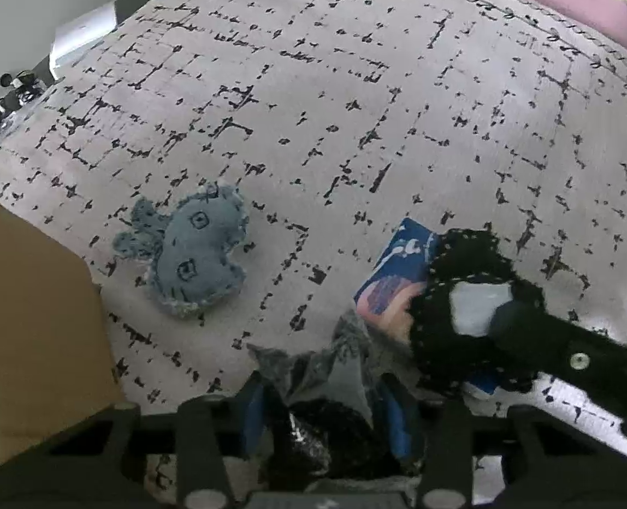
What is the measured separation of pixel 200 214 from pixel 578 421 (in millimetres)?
202

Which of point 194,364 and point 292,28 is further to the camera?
point 292,28

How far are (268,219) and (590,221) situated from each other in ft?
0.594

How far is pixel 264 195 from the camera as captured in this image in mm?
212

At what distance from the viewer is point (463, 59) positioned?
24.4cm

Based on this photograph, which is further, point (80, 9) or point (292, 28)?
point (80, 9)

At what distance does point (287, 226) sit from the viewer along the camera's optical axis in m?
0.205

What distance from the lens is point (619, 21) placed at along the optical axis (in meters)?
0.293

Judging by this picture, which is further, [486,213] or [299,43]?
[299,43]

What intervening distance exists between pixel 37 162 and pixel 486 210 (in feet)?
0.923

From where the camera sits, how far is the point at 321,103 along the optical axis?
0.233m

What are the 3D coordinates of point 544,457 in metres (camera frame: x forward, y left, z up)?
(0.062, -0.044, -0.038)

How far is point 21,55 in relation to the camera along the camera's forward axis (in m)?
0.861

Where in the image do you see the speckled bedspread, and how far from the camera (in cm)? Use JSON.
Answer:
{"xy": [385, 102], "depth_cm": 23.1}

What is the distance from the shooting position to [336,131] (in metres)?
0.225

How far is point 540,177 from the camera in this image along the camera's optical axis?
207mm

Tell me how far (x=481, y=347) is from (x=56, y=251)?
0.172 meters

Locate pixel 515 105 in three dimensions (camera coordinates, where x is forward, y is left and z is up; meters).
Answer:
(0.227, -0.129, 0.099)
